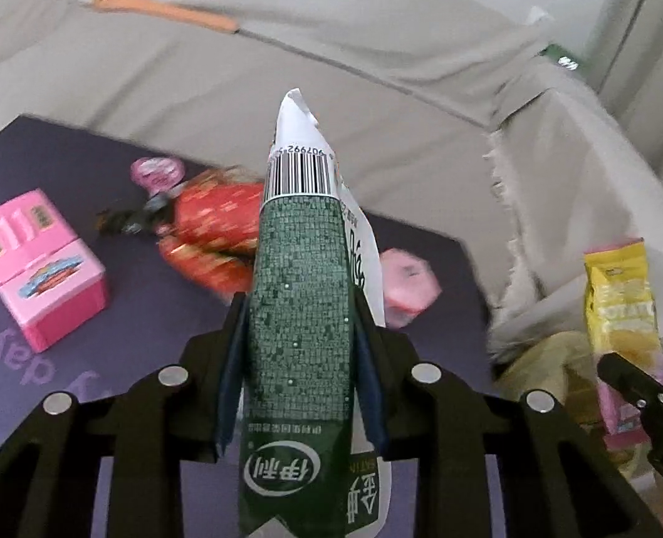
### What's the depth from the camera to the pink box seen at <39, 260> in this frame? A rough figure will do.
21 centimetres

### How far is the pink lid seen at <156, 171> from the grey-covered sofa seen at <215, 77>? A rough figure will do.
32 centimetres

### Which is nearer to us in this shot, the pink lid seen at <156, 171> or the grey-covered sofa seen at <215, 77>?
the pink lid

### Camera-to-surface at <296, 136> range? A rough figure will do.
14 centimetres

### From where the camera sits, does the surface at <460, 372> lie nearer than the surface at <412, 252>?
yes

